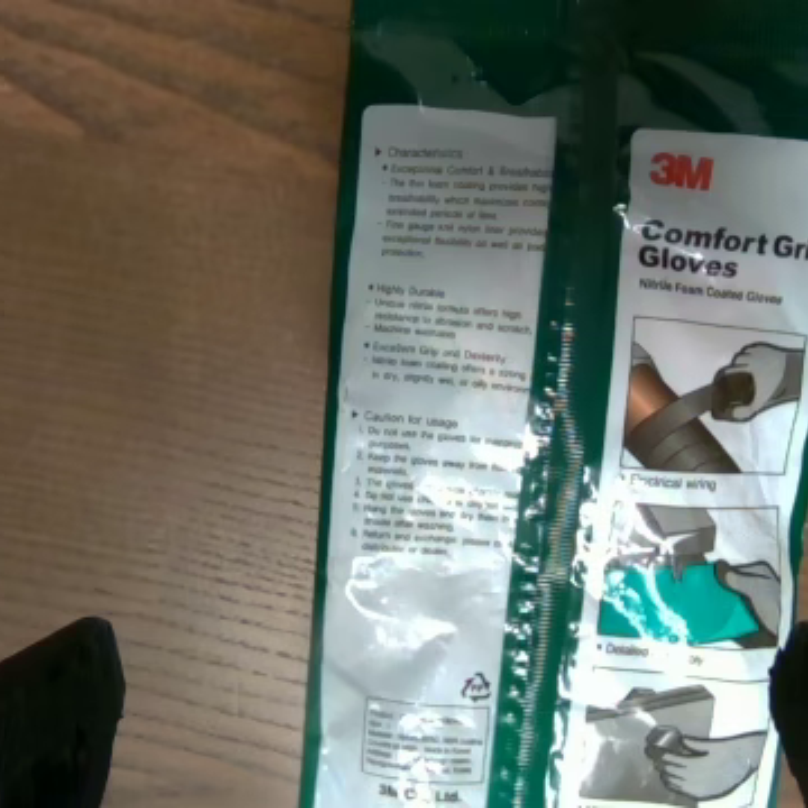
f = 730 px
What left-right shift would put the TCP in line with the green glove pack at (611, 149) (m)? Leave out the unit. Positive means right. +0.04
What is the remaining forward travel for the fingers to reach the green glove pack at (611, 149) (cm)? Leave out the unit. 12
